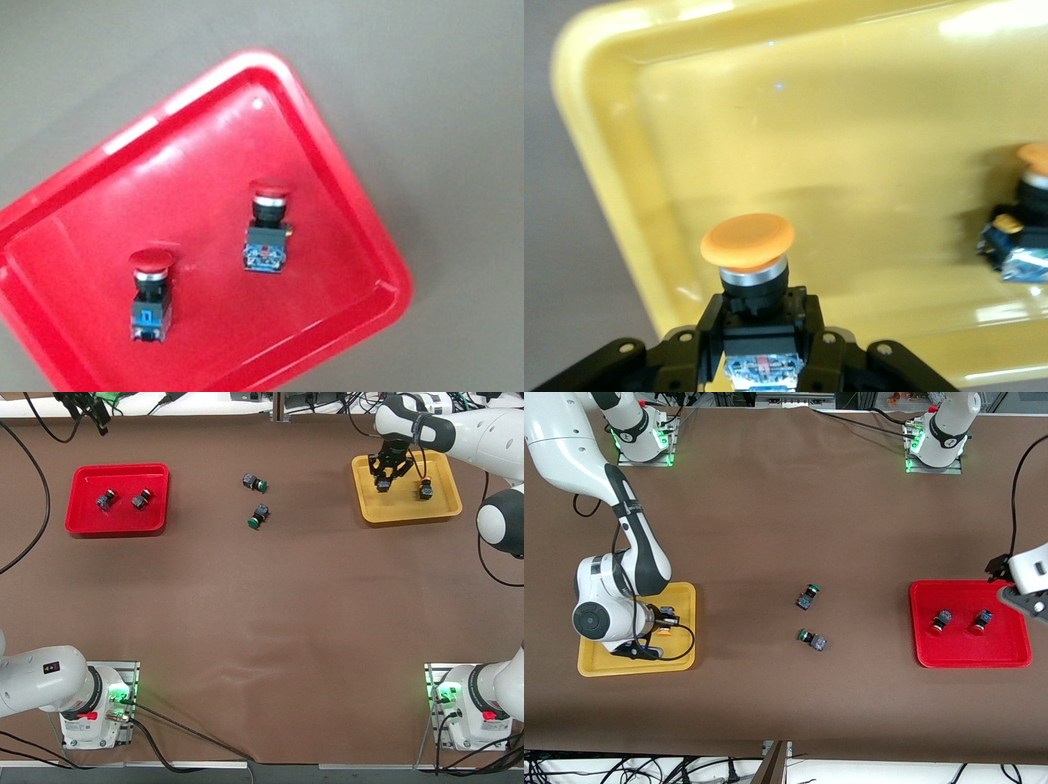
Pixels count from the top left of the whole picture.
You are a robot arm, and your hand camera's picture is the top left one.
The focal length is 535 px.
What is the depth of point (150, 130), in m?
0.436
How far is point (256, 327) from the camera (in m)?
0.499
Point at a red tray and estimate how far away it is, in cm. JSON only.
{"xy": [205, 370], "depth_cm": 51.1}
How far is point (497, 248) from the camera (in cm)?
47.6
